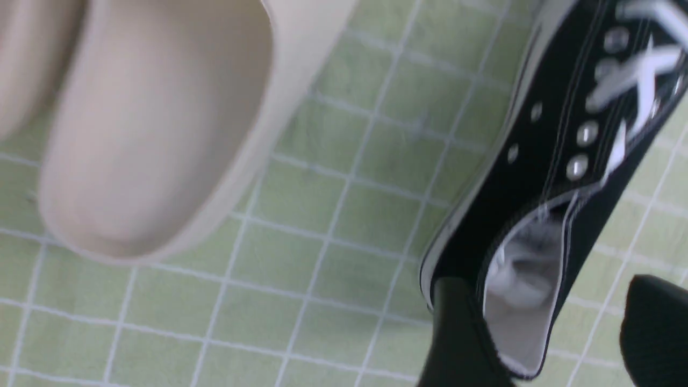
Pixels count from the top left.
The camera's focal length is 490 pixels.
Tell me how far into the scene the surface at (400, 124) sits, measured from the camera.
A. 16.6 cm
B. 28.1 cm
B.
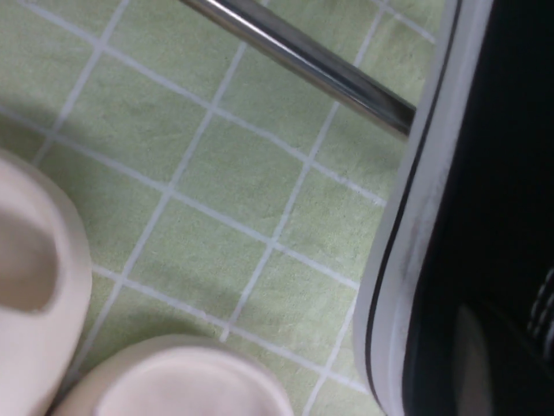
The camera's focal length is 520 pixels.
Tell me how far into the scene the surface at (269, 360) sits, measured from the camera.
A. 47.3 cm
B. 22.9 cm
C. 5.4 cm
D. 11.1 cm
B.
